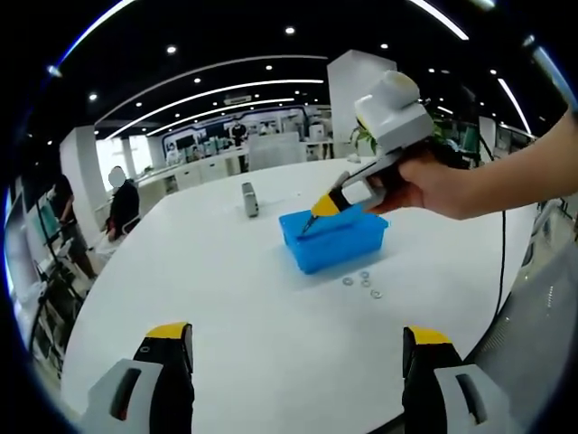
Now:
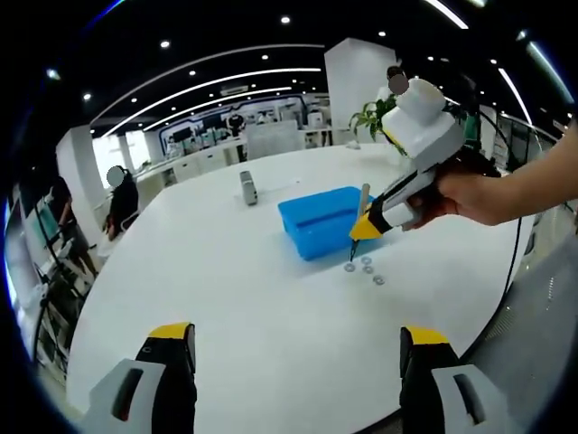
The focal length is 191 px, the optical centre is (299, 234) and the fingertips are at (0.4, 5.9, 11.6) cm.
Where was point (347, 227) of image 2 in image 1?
[346, 241]
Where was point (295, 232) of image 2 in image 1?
[296, 246]
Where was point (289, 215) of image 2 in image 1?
[289, 228]
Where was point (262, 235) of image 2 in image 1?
[262, 247]
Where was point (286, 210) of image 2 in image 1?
[287, 223]
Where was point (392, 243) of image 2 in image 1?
[389, 257]
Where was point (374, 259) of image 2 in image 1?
[371, 273]
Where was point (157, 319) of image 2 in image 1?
[155, 321]
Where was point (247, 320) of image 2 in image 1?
[246, 328]
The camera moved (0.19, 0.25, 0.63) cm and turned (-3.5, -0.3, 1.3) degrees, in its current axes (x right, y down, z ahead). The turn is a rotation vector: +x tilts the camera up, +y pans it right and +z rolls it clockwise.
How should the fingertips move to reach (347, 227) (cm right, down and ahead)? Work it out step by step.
Same point in image 1: (346, 241)
Lens distortion: small
Without the rotation = (346, 241) rotated by (3.5, 0.3, -1.3) degrees = (347, 228)
Parallax in y = 228 - 227 = 1 px, too small to triangulate
Depth by eye ≈ 28.1 cm
Right of the camera = (x - centre x) * depth / focal length = (347 - 299) * 28.1 / 191 = 7.1 cm
Down from the camera = (y - centre y) * depth / focal length = (227 - 234) * 28.1 / 191 = -1.0 cm
Offset = (right, down, depth) - fingertips = (7.1, -1.0, 28.1) - (0.4, 5.9, 11.6) = (6.7, -6.9, 16.5) cm
Between the fingers? no
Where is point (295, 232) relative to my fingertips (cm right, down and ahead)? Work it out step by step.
Same point in image 1: (296, 246)
Lens distortion: small
Without the rotation = (296, 246) rotated by (3.5, 0.3, -1.3) degrees = (297, 234)
Parallax in x = 297 - 295 = 2 px, too small to triangulate
Depth by eye ≈ 27.2 cm
Right of the camera = (x - centre x) * depth / focal length = (295 - 299) * 27.2 / 191 = -0.6 cm
Down from the camera = (y - centre y) * depth / focal length = (232 - 234) * 27.2 / 191 = -0.3 cm
Offset = (right, down, depth) - fingertips = (-0.6, -0.3, 27.2) - (0.4, 5.9, 11.6) = (-1.0, -6.2, 15.6) cm
Between the fingers? no
